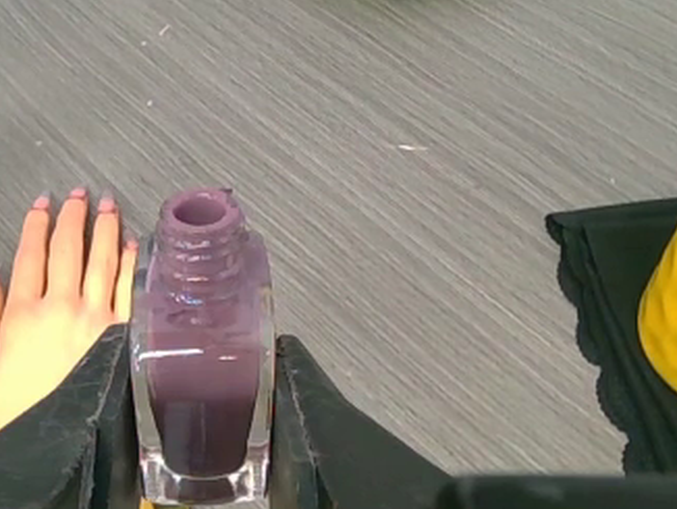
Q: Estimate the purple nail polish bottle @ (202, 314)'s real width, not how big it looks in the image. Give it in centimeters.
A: Probably around 2.0 centimeters.
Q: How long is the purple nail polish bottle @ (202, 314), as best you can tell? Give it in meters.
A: Somewhere around 0.048 meters.
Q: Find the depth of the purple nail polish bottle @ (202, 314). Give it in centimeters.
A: Around 11.3 centimeters.
